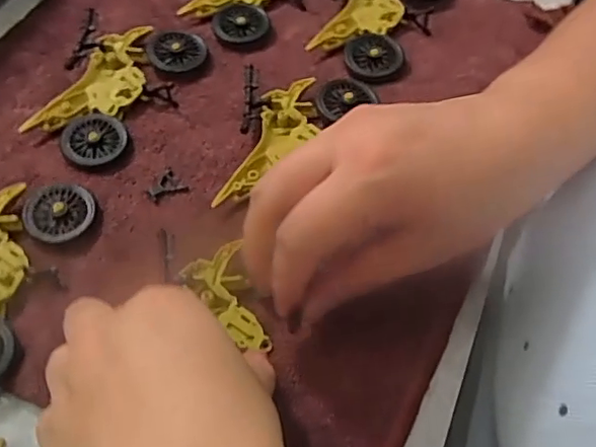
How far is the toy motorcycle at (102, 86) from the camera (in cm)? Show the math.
Edges: (19, 128), (166, 90)
Physical size ≈ 9.2 cm
Size in the image = √((166 - 19)² + (128 - 90)²) = 152 px
Focal length ≈ 580 px
Depth = focal length × physical size / size in the image = 580 × 9.2 / 152 = 35.1 cm
